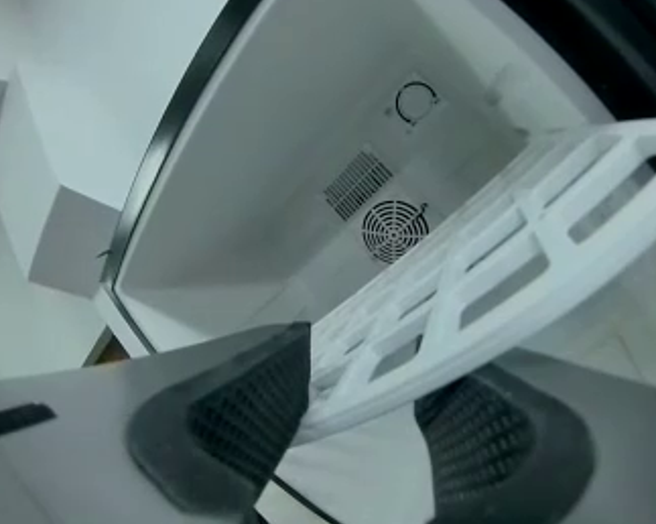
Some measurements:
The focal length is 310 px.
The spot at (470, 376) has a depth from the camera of 83 mm.
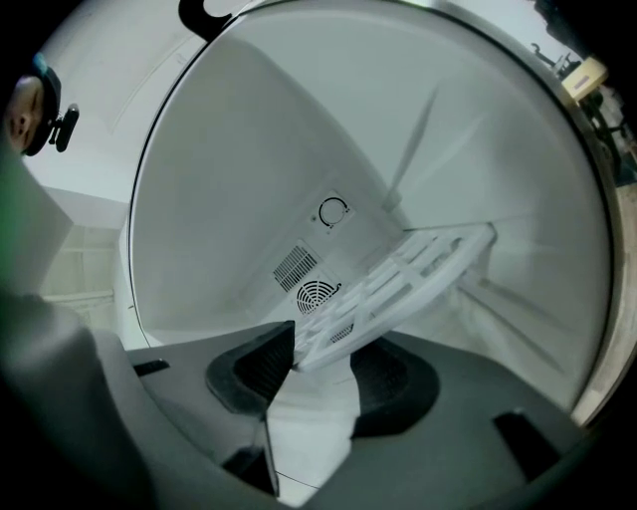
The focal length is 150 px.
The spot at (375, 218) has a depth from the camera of 209 mm.
